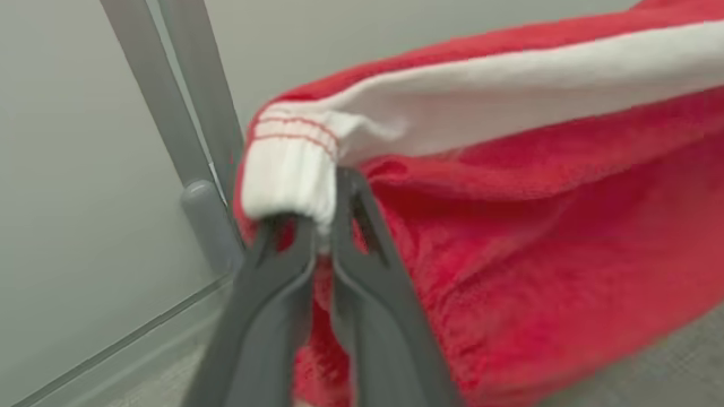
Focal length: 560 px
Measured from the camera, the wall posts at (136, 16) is 409 mm away.
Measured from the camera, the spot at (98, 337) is 590 mm away.
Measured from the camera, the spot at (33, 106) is 404 mm away.
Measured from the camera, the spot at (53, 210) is 468 mm away.
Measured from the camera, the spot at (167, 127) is 485 mm away.
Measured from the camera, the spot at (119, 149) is 470 mm away.
